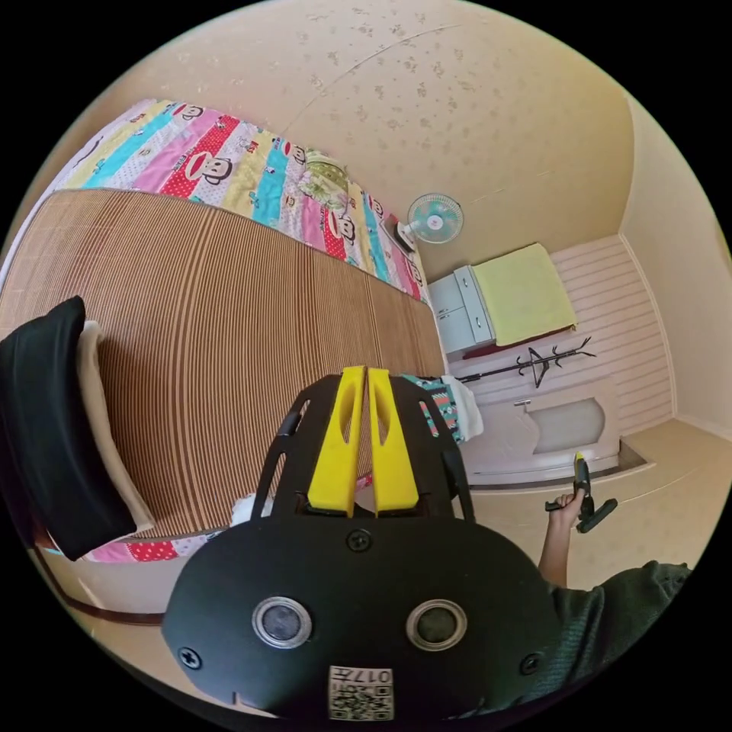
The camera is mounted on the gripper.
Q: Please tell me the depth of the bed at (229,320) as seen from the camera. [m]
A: Estimated at 0.428 m.
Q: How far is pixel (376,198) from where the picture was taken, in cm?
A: 117.5 cm or so.
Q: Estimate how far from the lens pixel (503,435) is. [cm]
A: Depth: 214.8 cm.
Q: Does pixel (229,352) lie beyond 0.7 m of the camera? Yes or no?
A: No
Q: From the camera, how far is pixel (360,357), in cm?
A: I'd say 72.7 cm.
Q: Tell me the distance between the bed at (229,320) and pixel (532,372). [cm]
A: approx 257.4 cm
